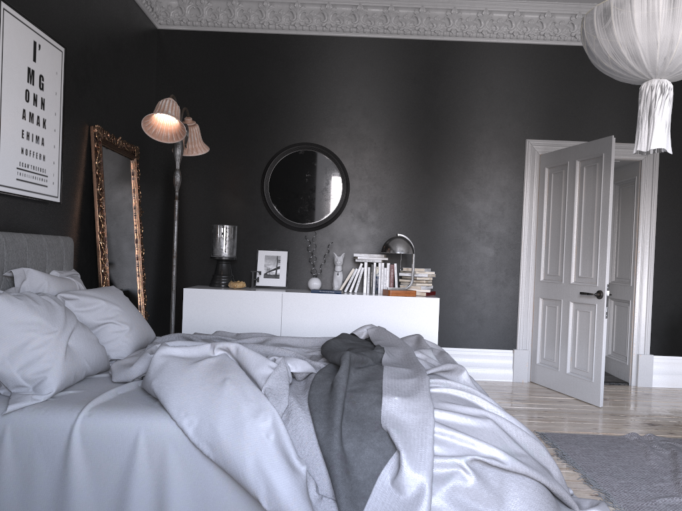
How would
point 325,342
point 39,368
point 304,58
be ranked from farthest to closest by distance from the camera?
point 304,58, point 325,342, point 39,368

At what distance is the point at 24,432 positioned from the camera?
2.32 meters

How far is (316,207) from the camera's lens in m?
6.13

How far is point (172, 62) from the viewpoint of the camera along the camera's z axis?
6.13 metres

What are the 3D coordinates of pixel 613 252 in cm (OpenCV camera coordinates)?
(312, -17, 676)

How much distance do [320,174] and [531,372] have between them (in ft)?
9.91

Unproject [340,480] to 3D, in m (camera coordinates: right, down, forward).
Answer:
(0.00, 0.76, 2.09)

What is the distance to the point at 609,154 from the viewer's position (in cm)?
515

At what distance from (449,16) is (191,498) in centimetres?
538

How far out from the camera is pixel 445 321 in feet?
20.3

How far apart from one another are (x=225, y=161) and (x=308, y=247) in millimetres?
1316

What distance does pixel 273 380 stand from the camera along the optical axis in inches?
98.0

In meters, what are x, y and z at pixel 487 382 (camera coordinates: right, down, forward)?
(1.50, 1.19, 6.05)

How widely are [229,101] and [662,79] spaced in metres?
4.22

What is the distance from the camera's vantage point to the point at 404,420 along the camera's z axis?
228 cm

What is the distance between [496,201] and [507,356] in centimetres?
162

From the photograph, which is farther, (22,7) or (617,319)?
(617,319)

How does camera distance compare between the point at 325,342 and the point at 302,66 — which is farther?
the point at 302,66

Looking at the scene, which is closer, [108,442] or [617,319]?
[108,442]

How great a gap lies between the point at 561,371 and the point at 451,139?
2.58 metres

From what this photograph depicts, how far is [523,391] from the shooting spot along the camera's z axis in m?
5.70

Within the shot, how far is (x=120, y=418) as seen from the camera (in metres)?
2.35

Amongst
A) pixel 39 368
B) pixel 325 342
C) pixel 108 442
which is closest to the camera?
pixel 108 442
